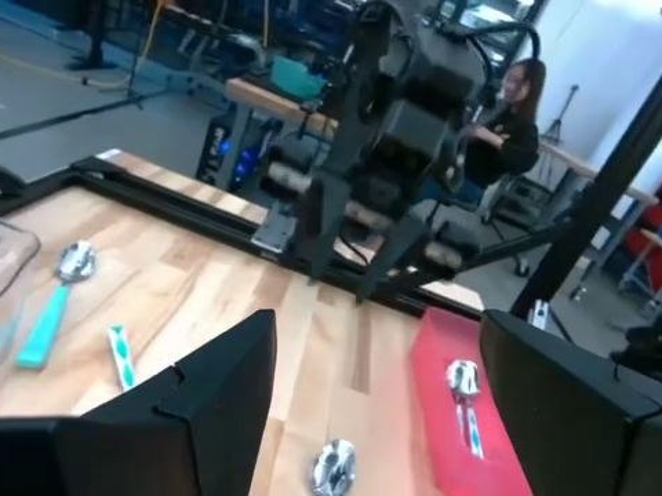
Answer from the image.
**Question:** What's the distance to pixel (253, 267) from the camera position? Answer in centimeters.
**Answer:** Pixel (253, 267) sits about 66 cm away.

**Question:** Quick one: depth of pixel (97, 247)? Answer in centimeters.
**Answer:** It's about 57 cm away.

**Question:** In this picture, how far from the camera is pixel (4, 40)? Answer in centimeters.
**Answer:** Roughly 388 cm from the viewpoint.

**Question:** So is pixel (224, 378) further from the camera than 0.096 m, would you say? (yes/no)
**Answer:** no

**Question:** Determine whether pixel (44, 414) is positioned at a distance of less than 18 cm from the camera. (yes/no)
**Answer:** no

